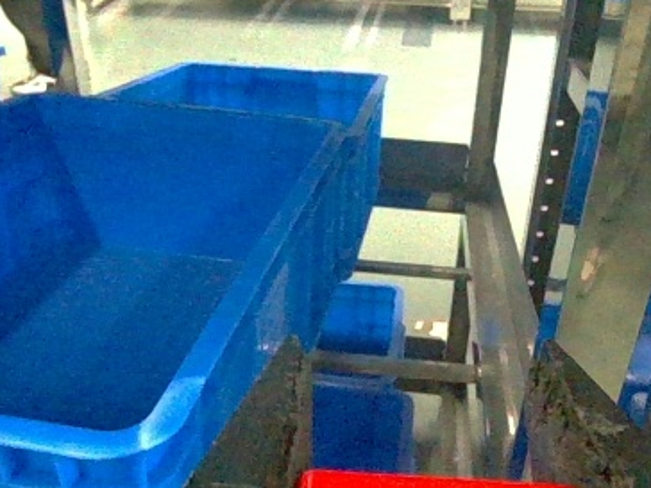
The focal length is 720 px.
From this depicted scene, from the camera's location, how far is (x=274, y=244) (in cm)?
44.3

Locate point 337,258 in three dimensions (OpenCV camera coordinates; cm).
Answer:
(1.2, 1.4, 70.3)

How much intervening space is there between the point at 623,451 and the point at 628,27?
0.237 m

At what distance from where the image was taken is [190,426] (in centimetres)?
30.8

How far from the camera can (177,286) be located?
2.286ft

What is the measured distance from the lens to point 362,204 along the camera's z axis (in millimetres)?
848

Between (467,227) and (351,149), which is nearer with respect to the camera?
(351,149)

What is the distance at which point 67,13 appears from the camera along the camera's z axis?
3.423 feet

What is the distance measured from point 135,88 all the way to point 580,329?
71.8 centimetres

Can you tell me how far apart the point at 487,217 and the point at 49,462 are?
2.666 feet

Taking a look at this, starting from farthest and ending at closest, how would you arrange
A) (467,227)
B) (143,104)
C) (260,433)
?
(467,227), (143,104), (260,433)

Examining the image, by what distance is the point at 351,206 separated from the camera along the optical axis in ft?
2.503

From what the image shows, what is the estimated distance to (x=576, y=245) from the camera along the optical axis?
327 mm

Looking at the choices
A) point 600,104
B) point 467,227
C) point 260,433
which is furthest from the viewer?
point 467,227

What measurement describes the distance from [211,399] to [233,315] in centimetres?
5.1

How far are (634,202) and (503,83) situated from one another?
738 millimetres

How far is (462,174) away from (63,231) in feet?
2.015

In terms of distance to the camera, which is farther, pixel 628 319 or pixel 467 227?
pixel 467 227

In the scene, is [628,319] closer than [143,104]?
Yes

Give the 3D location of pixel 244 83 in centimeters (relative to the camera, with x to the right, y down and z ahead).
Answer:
(-12.3, -24.5, 107.9)

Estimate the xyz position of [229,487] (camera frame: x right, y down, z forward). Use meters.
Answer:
(-0.009, 0.024, 0.071)

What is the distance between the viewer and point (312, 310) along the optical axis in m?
0.591

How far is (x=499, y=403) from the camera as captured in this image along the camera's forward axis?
60.8 centimetres
